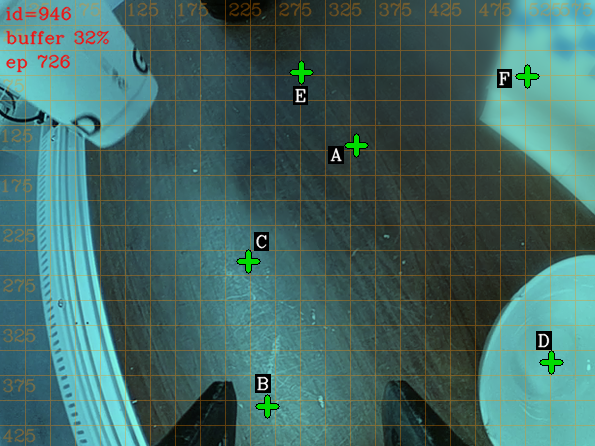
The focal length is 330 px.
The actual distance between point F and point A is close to 5.4 inches.
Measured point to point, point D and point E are 12.1 inches apart.
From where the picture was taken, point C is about 9.9 inches away.
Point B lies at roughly 8.6 inches from the camera.
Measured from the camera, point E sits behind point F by 5.6 inches.
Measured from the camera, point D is 6.0 inches away.
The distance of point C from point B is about 4.4 inches.
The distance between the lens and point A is 9.7 inches.
